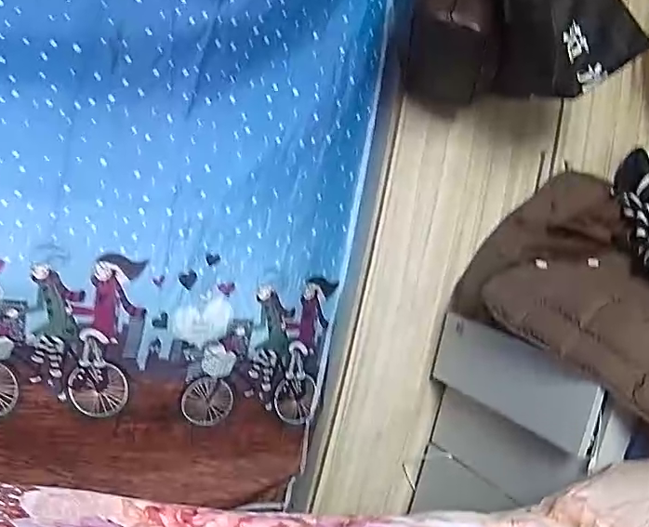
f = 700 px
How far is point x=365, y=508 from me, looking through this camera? Around 136cm.
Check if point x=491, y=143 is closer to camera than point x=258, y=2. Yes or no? No.
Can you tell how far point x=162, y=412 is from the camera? 113cm from the camera.
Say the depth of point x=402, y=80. I'd say 126cm.
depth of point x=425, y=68 Its depth is about 119cm.
